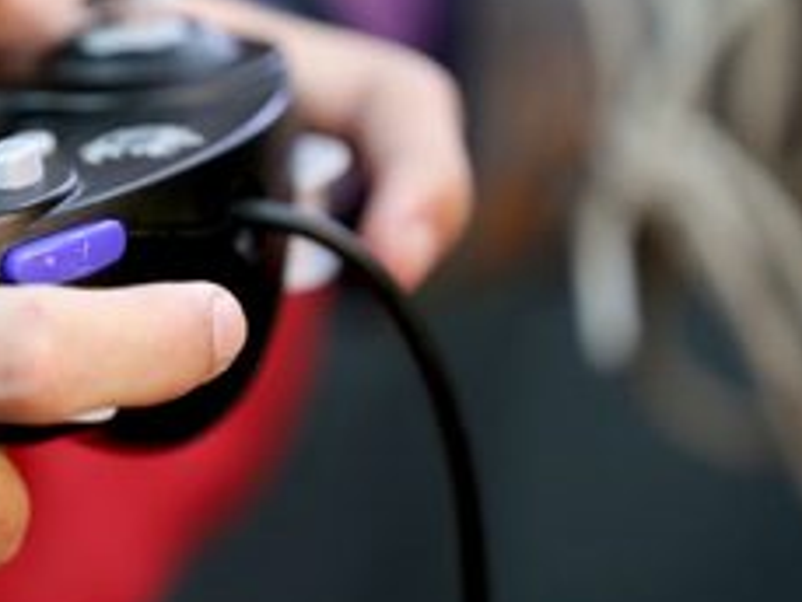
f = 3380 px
From where this photo was taken, how far away is the black game controller located at x=82, y=190?
1. 57.5 centimeters
2. 37.6 centimeters
3. 87.8 centimeters
1.

Estimate how far from the lens the purple button located at x=64, y=253 is.
1. 36.8 centimeters
2. 83.6 centimeters
3. 55.4 centimeters
4. 126.1 centimeters
3.

What is the distance between the surface at x=57, y=509 and the purple button located at x=64, y=253, measured point to point?
1. 20.8 centimeters
2. 13.4 centimeters
2.

I'd like the distance from the camera to the surface at x=159, y=376.
1. 34.0 centimeters
2. 55.0 centimeters
3. 21.1 centimeters
2.

